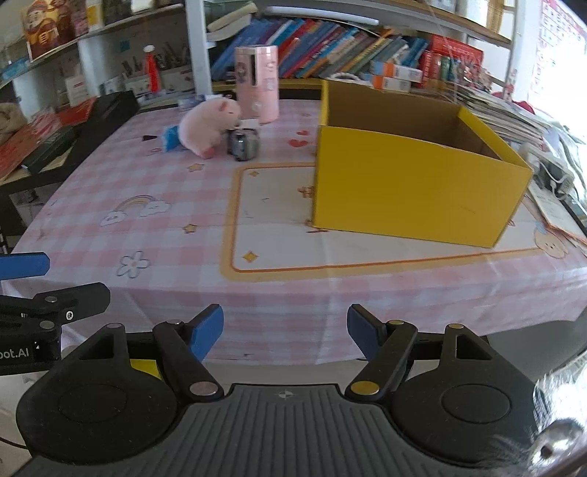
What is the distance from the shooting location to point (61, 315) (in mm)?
95

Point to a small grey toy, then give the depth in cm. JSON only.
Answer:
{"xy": [243, 144], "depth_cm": 37.8}

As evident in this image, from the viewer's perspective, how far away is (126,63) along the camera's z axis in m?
0.676

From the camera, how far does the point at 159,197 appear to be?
0.340m

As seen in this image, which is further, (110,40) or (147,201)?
(110,40)

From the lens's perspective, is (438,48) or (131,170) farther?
(438,48)

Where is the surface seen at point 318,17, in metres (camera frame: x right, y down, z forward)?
(0.092, -0.605, 0.543)

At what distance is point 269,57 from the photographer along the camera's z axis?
422 mm

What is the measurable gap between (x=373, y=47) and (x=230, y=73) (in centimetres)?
40.9

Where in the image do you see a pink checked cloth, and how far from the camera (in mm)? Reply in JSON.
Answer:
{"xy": [147, 191], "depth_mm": 350}

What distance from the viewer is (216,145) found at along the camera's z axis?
1.319 feet

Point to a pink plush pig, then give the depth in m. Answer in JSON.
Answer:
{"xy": [207, 127], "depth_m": 0.380}

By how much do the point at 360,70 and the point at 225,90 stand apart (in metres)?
0.385

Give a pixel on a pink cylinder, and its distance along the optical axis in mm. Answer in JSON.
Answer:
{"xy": [257, 83], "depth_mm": 446}

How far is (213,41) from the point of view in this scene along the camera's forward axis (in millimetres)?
555

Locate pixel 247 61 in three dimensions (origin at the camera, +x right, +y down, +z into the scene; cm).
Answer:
(-6.8, -33.3, 41.9)

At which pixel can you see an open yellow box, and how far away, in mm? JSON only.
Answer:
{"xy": [415, 176], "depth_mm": 227}

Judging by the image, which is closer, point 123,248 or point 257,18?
point 123,248

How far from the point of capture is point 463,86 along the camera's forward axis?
1.628 ft

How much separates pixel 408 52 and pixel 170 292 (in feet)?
2.783

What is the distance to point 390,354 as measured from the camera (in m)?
0.070

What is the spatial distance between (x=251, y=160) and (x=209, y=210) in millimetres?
125
